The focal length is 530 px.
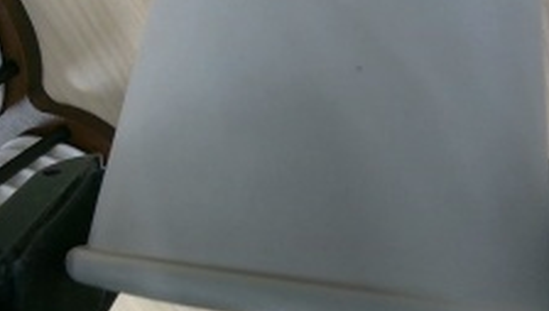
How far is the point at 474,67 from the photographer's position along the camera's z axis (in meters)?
0.064

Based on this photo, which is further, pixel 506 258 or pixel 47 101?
pixel 47 101

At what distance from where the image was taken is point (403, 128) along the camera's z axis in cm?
6.1

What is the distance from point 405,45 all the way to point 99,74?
0.657 ft

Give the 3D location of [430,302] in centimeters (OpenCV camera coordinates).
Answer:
(1.6, 1.5, 5.7)

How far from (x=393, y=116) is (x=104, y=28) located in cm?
19.1

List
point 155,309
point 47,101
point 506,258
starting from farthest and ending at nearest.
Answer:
point 155,309, point 47,101, point 506,258

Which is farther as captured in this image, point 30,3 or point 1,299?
point 30,3

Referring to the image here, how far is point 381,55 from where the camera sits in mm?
63

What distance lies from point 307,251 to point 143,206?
22 mm

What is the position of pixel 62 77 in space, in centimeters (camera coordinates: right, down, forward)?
(-10.0, -3.7, 24.5)

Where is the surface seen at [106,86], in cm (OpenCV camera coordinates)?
(-7.7, -3.1, 24.0)

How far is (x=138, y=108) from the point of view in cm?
7.1

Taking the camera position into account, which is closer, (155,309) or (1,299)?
(1,299)

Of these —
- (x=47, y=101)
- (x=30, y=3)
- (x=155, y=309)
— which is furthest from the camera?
(x=155, y=309)

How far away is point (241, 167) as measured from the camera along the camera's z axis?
62 mm

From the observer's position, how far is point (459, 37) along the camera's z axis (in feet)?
0.210

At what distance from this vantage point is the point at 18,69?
236mm

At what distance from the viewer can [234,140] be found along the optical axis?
0.207 feet

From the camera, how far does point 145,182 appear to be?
0.219 ft

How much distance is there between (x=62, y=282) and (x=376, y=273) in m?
0.044

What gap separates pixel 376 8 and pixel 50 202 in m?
0.052
